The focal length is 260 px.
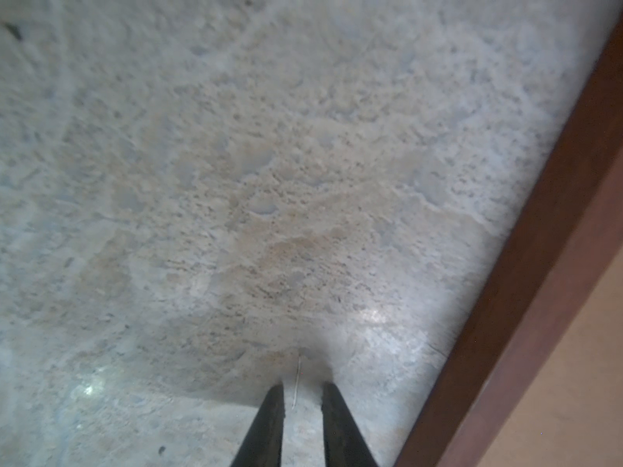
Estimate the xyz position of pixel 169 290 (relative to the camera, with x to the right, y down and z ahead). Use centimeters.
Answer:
(-4.1, 1.6, 7.4)

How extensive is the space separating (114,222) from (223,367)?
52mm

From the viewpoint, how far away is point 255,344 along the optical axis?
0.082 meters

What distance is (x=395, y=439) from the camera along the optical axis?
102 millimetres

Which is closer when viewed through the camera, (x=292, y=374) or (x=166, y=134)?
(x=166, y=134)

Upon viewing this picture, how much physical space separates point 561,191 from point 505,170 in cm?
1.3

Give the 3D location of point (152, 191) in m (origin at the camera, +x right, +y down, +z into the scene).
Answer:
(-0.040, -0.010, 0.066)

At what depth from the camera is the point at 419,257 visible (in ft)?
0.255

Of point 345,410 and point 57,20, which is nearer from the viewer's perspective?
point 57,20

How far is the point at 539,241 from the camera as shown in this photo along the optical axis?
0.070 meters

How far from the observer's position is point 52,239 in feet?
0.219

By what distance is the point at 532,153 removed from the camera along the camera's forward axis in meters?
0.071

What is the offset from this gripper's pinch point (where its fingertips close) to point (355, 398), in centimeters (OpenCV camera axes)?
(1.9, 0.1, 0.1)

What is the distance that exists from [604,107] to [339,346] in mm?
88

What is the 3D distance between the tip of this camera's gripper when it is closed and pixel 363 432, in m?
0.030

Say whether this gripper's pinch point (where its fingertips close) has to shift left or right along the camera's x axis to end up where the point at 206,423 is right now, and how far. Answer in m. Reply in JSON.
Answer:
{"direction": "left", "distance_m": 0.035}

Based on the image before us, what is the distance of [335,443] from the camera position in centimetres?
6.9

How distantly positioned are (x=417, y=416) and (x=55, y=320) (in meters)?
0.126

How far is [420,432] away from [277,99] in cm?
11.6

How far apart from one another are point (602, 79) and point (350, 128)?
0.059 meters

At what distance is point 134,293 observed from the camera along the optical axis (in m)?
0.073

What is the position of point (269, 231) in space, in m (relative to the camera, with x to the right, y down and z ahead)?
(-0.012, 0.000, 0.072)

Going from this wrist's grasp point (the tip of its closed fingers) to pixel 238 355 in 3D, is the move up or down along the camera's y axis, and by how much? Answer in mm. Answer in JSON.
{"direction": "up", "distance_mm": 18}

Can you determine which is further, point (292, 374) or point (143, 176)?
point (292, 374)

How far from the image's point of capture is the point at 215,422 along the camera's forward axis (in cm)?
9.1
